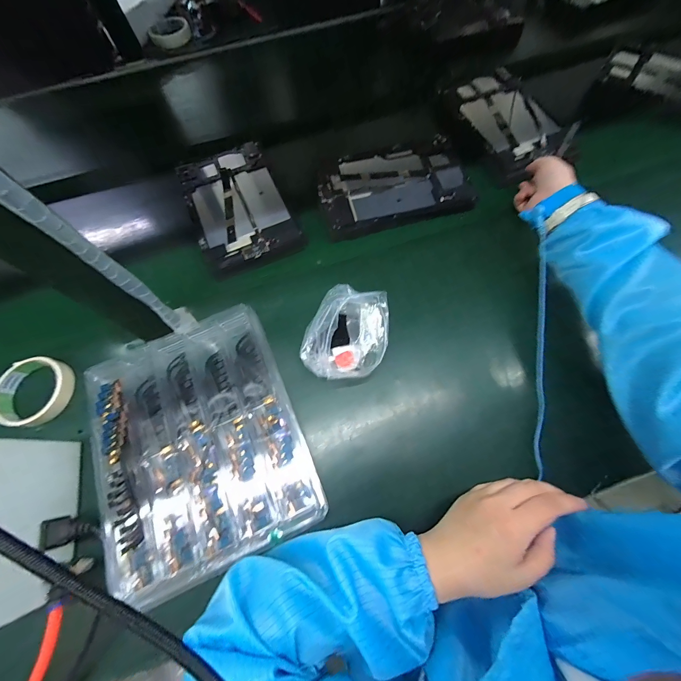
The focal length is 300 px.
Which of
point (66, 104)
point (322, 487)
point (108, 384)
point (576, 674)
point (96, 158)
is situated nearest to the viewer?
point (576, 674)

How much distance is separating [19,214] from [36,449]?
0.814 feet

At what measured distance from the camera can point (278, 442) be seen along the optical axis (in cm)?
34.9

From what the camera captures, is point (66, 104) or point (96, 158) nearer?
point (66, 104)

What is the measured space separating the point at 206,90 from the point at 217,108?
0.046 metres

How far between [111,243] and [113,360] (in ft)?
0.730

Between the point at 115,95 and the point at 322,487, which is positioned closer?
the point at 322,487

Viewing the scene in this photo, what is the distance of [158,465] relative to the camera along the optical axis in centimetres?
34.2

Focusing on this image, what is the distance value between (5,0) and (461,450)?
3.660ft

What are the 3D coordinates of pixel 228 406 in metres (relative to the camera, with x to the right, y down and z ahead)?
(-0.136, 0.080, 0.363)

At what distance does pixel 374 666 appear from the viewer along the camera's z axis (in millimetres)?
226

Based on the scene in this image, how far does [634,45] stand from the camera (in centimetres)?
55.8

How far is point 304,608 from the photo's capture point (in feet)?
0.778

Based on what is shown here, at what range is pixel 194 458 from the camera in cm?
34.2

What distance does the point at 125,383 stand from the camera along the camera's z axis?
38.0 centimetres

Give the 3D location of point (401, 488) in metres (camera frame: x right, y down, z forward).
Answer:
(0.069, 0.167, 0.339)

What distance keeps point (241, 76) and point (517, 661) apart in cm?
122.6

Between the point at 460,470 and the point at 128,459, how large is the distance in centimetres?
37.7

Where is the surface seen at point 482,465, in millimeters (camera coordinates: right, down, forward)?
(161, 141, 340)

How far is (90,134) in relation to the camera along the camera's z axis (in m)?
0.769

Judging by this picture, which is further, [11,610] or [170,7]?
[170,7]

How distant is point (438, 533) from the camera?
0.276 m

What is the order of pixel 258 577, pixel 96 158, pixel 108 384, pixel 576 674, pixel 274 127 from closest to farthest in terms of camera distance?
pixel 576 674 → pixel 258 577 → pixel 108 384 → pixel 96 158 → pixel 274 127
